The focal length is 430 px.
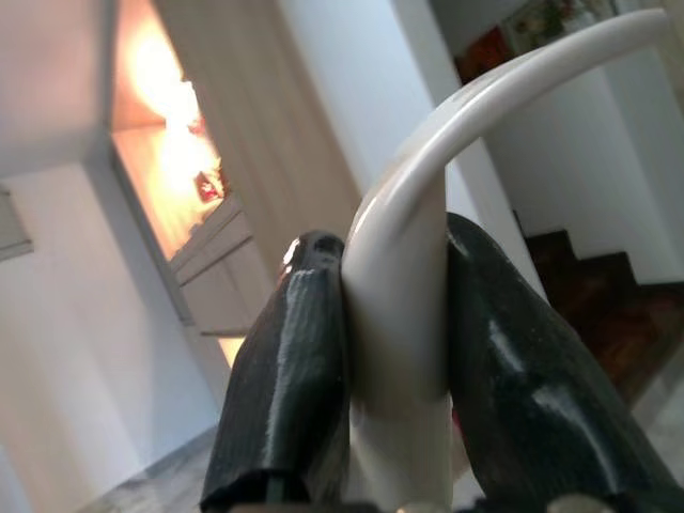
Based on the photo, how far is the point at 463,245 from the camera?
0.238ft

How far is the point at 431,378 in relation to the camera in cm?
7.8

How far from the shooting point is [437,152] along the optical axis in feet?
0.209

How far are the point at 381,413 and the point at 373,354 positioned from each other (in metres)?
0.012

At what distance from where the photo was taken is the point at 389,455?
8.3 centimetres

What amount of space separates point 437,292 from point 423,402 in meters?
0.022

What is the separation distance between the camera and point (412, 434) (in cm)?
8.0

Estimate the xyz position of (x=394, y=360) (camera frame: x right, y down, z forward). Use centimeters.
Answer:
(0.9, 1.9, 7.6)

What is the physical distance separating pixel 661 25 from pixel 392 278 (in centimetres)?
5.5

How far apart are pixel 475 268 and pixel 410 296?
11 millimetres

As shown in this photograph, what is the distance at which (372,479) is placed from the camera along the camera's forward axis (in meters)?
0.085

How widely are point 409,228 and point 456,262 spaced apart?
0.011 metres

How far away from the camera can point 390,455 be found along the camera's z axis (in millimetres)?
83

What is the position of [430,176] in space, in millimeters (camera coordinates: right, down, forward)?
(13, -11, 65)

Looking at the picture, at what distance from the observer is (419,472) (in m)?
0.083

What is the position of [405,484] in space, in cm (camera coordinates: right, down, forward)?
(1.3, 4.6, 8.4)

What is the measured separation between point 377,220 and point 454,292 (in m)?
0.018

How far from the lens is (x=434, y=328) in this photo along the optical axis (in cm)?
7.5
